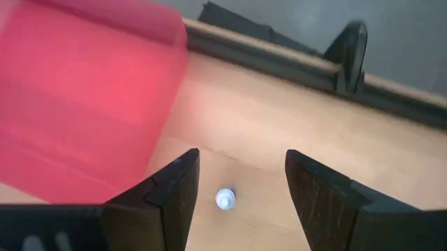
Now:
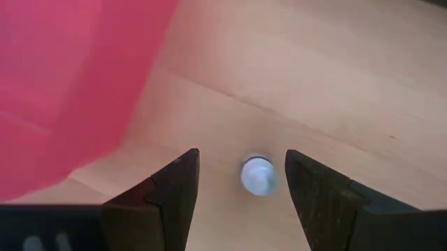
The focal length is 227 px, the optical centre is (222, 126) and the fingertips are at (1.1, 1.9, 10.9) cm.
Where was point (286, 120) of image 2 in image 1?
[245, 164]
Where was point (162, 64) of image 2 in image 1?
[166, 132]
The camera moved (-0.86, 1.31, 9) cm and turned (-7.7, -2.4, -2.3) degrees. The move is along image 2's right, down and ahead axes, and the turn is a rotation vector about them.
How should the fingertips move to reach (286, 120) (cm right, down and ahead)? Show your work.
Match in image 1: (245, 164)
Lens distortion: small
Corrected for the turn = (245, 164) rotated by (7.7, 2.4, 2.3) degrees = (253, 134)
Parallax in x = 253 - 286 = -33 px
Pixels from centre = 253 - 222 = 31 px
Depth = (focal length * move right - pixels from centre * move ahead) / parallax = (227 * (-0.86) - 31 * 9) / (-33) = (-195.22 - 279) / (-33) = -474.22 / (-33) = 14.4 cm
Right of the camera = (x - centre x) * depth / focal length = (286 - 222) * 14.4 / 227 = 4.1 cm
Down from the camera = (y - centre y) * depth / focal length = (120 - 126) * 14.4 / 227 = -0.4 cm
From the fingertips = (right, down, depth) - fingertips = (4.1, -0.4, 14.4) - (1.1, 1.9, 10.9) = (3.0, -2.3, 3.5) cm
Between the fingers? no
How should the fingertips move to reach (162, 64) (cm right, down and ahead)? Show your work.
Match in image 1: (166, 132)
Lens distortion: small
Corrected for the turn = (166, 132) rotated by (7.7, 2.4, 2.3) degrees = (176, 99)
Parallax in y = 99 - 64 = 35 px
Pixels from centre = 99 - 126 = -27 px
Depth = (focal length * move down - pixels from centre * move ahead) / parallax = (227 * 1.31 - (-27) * 9) / 35 = (297.37 - (-243)) / 35 = 540.37 / 35 = 15.4 cm
Right of the camera = (x - centre x) * depth / focal length = (162 - 222) * 15.4 / 227 = -4.1 cm
Down from the camera = (y - centre y) * depth / focal length = (64 - 126) * 15.4 / 227 = -4.2 cm
From the fingertips = (right, down, depth) - fingertips = (-4.1, -4.2, 15.4) - (1.1, 1.9, 10.9) = (-5.2, -6.1, 4.5) cm
Between the fingers? no
